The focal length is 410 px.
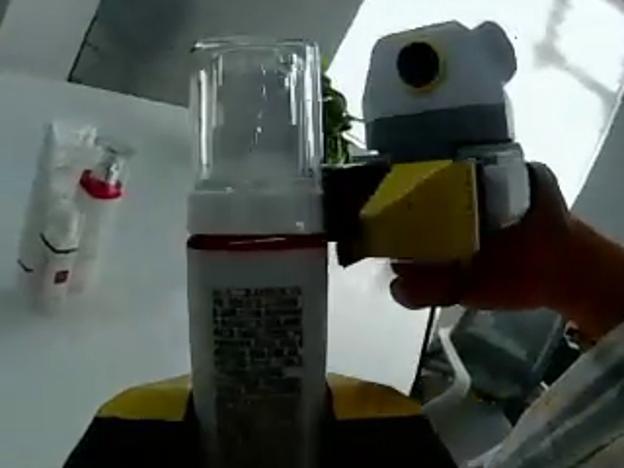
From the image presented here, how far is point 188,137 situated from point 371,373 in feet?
2.908

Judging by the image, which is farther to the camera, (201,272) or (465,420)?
(465,420)

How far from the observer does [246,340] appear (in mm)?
86

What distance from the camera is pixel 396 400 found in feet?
0.312

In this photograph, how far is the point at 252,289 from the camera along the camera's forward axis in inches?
3.33

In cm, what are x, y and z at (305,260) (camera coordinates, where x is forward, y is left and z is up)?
(8.6, 0.1, -0.5)

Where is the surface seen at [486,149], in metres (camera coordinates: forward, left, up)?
(0.177, -0.082, 0.037)

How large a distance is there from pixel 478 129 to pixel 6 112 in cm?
82.4

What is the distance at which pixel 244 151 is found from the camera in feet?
0.277

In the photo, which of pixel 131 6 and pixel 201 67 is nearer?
pixel 201 67

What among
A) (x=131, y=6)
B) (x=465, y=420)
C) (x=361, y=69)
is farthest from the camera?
(x=131, y=6)

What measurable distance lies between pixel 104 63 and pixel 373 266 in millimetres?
3102

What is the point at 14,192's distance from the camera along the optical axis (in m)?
0.448

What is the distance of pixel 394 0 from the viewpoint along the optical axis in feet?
7.619

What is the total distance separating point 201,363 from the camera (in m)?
0.088

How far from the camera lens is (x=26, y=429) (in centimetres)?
22.6

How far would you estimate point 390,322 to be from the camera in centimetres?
76.9

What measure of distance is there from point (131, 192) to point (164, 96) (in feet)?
8.214

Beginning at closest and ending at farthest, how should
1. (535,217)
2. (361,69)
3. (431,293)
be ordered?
1. (535,217)
2. (431,293)
3. (361,69)

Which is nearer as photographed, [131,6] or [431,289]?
[431,289]

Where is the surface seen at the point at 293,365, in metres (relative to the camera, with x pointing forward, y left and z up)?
(0.088, 0.003, -0.029)

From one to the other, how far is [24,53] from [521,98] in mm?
3166

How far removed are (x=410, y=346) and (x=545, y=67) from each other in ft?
7.267
